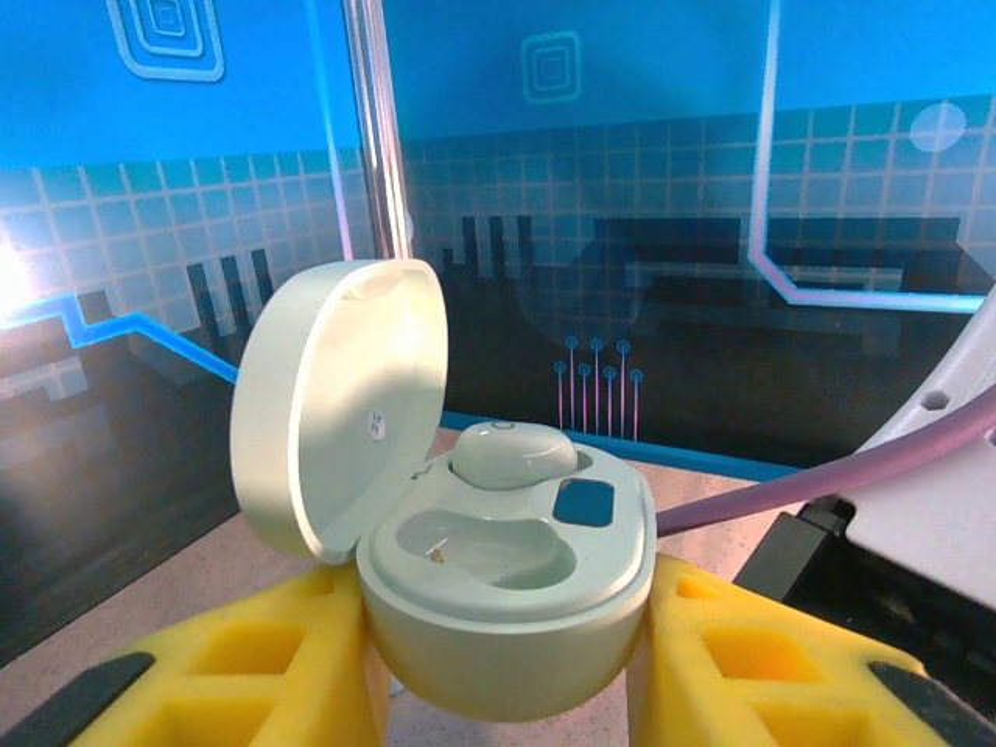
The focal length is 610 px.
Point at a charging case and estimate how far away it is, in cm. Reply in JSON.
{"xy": [506, 595], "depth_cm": 7.1}
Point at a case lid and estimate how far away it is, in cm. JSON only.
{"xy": [336, 405], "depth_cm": 10.2}
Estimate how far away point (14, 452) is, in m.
0.515
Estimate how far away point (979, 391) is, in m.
0.135
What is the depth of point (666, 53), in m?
0.661
